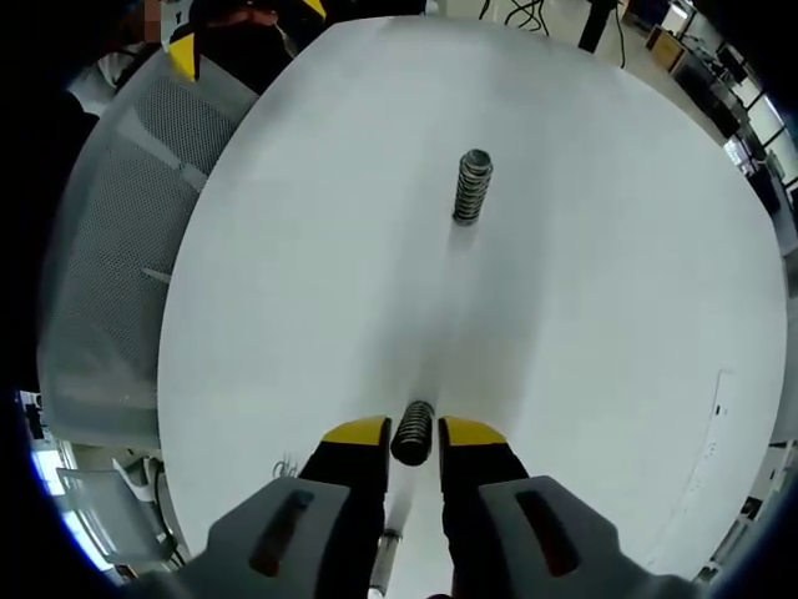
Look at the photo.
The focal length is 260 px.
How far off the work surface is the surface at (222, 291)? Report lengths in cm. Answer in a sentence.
Its height is 0.0 cm.

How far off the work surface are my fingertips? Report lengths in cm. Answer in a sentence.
I'd estimate 1.9 cm.

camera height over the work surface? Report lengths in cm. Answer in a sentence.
The camera is at 15.2 cm.

